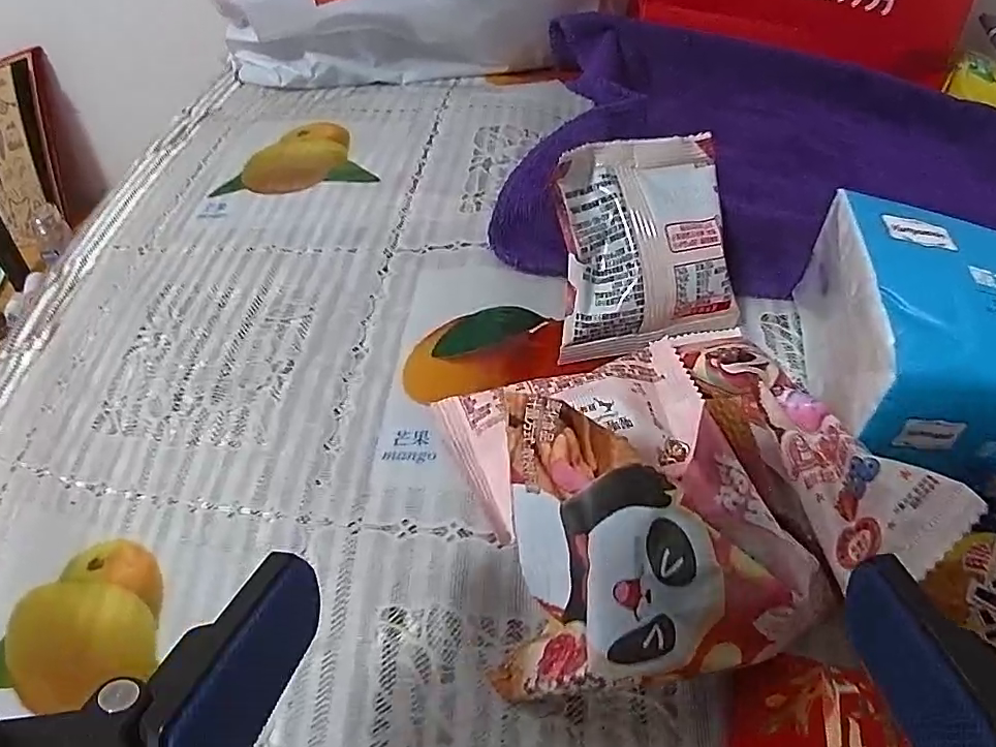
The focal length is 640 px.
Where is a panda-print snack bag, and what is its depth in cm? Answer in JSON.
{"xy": [655, 576], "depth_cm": 12.4}
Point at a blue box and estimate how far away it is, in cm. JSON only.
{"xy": [970, 347], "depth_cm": 15.7}
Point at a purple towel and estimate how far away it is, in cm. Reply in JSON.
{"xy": [799, 128], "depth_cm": 34.6}
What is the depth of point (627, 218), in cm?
20.0
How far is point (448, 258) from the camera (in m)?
0.24
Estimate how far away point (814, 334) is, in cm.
21.8
